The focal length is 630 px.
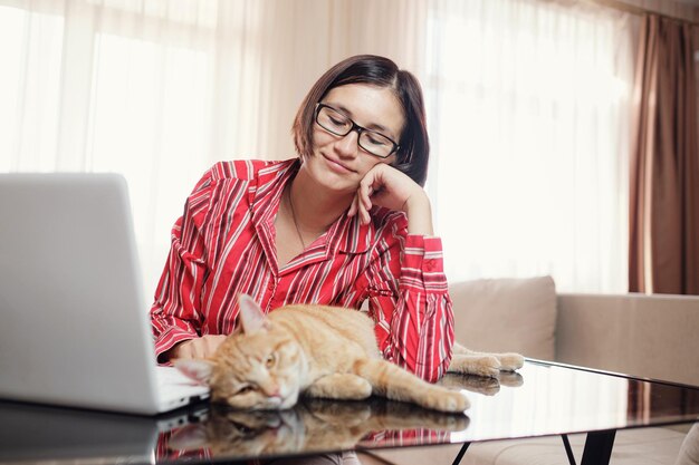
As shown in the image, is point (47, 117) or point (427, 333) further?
point (47, 117)

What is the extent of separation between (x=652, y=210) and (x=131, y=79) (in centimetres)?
331

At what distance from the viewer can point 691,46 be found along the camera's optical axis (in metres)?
4.29

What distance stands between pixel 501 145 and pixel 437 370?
9.91 ft

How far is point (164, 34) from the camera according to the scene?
117 inches

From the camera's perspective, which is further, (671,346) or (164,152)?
(164,152)

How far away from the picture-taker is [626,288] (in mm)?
4125

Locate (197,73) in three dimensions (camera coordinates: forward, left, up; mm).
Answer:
(3064, 740, 776)

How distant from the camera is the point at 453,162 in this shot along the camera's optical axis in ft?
12.1

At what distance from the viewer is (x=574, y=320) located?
2426 millimetres

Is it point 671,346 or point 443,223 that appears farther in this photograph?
point 443,223

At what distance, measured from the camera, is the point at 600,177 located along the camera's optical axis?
13.5 feet

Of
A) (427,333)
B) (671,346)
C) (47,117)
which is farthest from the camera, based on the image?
(47,117)

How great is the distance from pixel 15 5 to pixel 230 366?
2.64 m

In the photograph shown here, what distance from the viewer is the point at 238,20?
3145 millimetres

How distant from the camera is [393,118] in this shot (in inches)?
48.8

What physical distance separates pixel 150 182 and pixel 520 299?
5.70 feet

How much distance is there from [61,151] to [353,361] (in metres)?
2.42

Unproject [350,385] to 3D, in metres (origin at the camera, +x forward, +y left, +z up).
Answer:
(0.75, 0.00, -0.18)

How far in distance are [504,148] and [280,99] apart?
1446 millimetres

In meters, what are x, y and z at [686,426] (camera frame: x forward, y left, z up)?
(1.98, -1.06, -0.61)

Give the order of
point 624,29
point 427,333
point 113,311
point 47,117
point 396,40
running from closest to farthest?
point 113,311 → point 427,333 → point 47,117 → point 396,40 → point 624,29

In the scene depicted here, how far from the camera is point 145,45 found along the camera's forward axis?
2.95 metres
